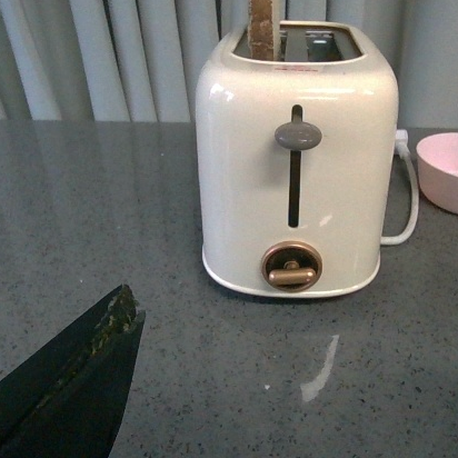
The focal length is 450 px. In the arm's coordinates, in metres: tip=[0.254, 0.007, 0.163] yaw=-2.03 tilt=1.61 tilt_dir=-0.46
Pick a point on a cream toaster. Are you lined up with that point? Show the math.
Cream toaster: pixel (296, 162)
Going straight down, the gripper lands: below the image
Error right in the image ≈ 0.006 m
Error up in the image ≈ 0.147 m
Image right, in the arm's axes = (cos(yaw), sin(yaw)) = (cos(-2.03), sin(-2.03)) = (-0.443, -0.896)
Image up, in the arm's axes = (-sin(yaw), cos(yaw)) = (0.896, -0.443)
Move = error right × image right + error up × image up = 0.006 × (-0.443, -0.896) + 0.147 × (0.896, -0.443) = (0.129, -0.070) m
Goal = tip + move = (0.254, 0.007) + (0.129, -0.070) = (0.383, -0.063) m
Distance to move = √(0.129² + (-0.070)²) = 0.147 m
Lined up (within 0.02 m)? 0.147 ≥ 0.02, so no
